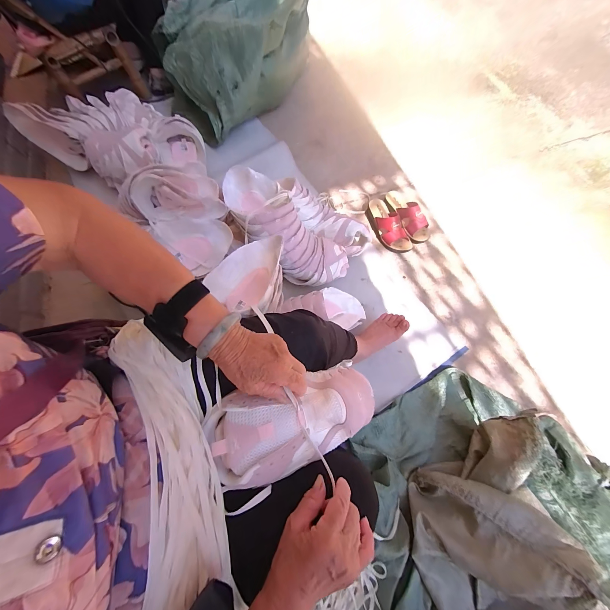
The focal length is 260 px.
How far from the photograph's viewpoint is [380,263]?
0.889 metres

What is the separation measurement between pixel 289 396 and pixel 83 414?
0.202 meters

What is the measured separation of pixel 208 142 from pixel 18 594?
1.246 m

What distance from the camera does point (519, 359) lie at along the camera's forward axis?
0.772 meters

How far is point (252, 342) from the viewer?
0.299 meters

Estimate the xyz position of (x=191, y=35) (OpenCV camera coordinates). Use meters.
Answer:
(-0.402, -0.957, 0.915)

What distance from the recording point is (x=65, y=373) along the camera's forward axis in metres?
0.214

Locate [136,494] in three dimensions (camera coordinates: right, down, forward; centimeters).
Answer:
(-16.3, 18.3, 24.9)

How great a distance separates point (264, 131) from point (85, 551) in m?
1.264

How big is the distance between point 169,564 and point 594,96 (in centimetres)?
228.1

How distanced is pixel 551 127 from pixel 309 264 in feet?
4.486

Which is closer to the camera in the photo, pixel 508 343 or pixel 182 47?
pixel 508 343

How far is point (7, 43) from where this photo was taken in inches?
42.69

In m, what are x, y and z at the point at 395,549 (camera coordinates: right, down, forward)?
(0.195, 0.526, 0.555)

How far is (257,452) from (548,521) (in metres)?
0.634

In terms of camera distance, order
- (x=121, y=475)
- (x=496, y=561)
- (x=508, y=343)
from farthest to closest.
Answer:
(x=508, y=343)
(x=496, y=561)
(x=121, y=475)

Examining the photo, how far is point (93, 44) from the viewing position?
94.0 centimetres

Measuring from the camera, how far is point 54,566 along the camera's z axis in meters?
0.160

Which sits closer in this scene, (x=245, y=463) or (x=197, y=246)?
(x=245, y=463)

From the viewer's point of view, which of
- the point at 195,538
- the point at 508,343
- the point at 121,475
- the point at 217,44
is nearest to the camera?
the point at 121,475

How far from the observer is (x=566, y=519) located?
0.623m

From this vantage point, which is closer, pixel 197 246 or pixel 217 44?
pixel 197 246

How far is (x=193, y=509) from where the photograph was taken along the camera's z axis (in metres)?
0.287
